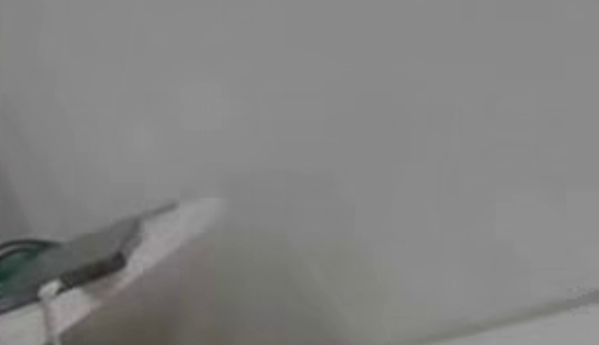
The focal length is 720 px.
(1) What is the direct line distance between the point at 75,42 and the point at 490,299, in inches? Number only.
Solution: 19.4
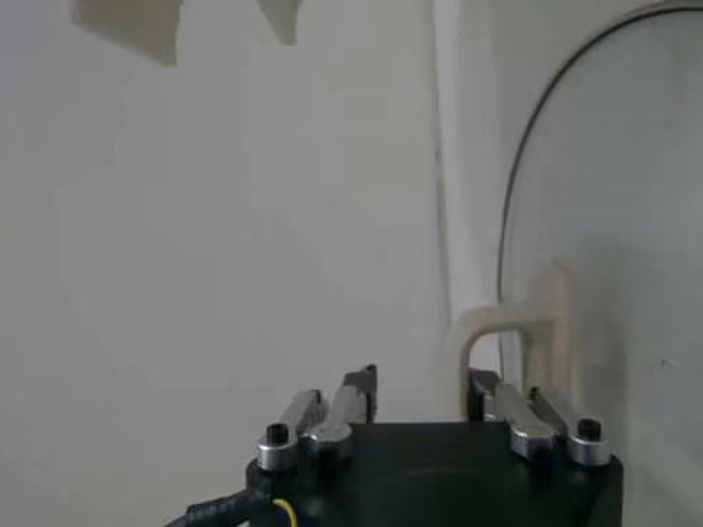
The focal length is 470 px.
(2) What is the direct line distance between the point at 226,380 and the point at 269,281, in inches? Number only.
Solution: 5.2
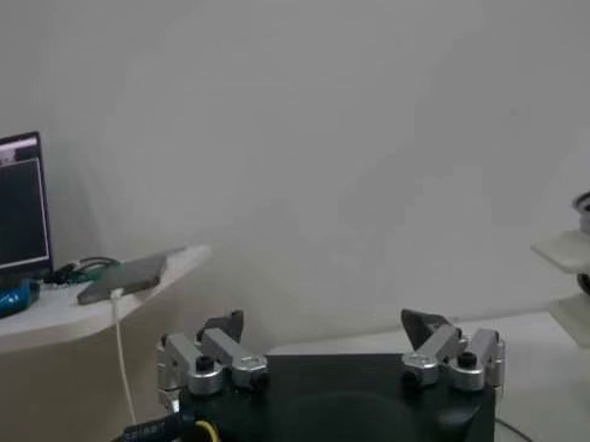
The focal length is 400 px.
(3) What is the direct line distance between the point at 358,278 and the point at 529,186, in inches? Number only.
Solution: 12.3
